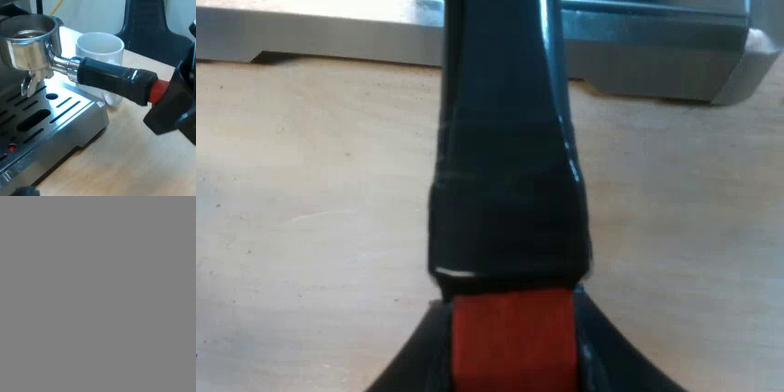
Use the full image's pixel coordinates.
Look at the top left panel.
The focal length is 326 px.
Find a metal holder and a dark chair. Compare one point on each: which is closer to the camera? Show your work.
Metal holder: at (30, 39), depth ≈ 30.8 cm
Dark chair: at (149, 28), depth ≈ 122.3 cm
Compare the depths: 30.8 < 122.3
Answer: metal holder
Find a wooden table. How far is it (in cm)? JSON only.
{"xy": [141, 179], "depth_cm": 44.8}
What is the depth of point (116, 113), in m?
0.560
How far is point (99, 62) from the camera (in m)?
0.315
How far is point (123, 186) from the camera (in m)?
0.436
